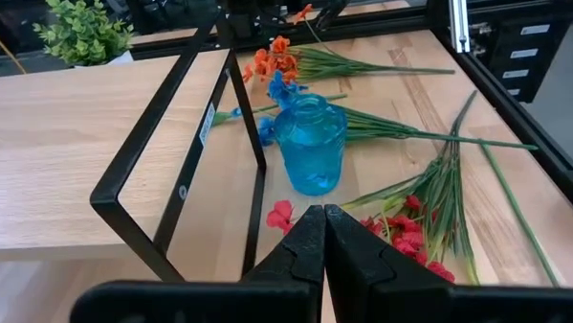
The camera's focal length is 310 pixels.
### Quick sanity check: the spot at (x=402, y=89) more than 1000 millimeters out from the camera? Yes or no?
no

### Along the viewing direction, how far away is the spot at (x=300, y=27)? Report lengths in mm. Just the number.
611

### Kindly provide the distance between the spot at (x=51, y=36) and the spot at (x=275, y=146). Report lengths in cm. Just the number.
38.0

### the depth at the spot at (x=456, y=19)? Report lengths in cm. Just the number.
52.0

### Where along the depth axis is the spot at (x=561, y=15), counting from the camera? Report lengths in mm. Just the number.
566

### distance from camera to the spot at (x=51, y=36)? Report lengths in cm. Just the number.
45.8

